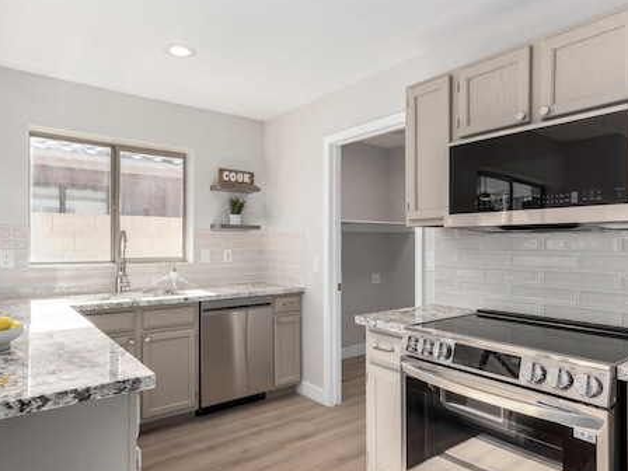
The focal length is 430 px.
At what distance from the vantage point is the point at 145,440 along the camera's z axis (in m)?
2.85

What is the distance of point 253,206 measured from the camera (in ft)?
13.9

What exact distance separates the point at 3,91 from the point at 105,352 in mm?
2533

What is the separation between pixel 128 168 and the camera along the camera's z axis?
365 cm

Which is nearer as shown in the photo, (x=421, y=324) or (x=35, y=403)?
(x=35, y=403)

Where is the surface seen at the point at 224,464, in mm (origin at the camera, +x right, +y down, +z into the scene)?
(-536, 1376, 2523)

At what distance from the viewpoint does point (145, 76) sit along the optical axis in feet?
10.3

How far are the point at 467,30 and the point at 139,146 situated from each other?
268 cm

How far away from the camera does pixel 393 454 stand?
83.2 inches

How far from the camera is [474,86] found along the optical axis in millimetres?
2193

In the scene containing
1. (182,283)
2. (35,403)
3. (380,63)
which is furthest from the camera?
(182,283)

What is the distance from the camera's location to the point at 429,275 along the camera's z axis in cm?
272

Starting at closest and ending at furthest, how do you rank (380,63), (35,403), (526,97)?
1. (35,403)
2. (526,97)
3. (380,63)

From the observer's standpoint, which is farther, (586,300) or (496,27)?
(496,27)

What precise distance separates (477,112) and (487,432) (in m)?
1.47

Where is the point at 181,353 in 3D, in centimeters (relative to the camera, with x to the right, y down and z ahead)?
(-98, 88, 313)

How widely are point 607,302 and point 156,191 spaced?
11.0 feet

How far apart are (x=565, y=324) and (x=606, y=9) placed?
4.76 ft

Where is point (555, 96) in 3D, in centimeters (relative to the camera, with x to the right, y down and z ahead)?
(104, -60, 190)

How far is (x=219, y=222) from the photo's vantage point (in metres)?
4.00

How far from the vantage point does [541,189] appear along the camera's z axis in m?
1.84

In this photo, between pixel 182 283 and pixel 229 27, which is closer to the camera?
pixel 229 27

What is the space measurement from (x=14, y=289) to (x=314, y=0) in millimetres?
2735
